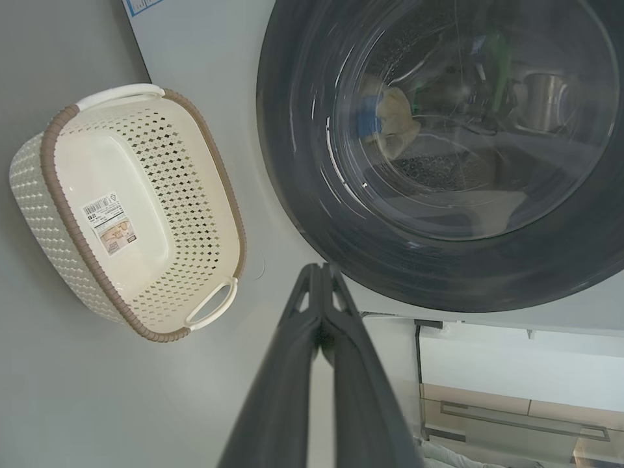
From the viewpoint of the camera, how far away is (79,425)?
43.4 cm

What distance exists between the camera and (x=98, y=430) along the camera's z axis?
459mm

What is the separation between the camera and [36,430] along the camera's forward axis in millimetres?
386

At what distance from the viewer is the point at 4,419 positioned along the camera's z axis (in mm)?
356
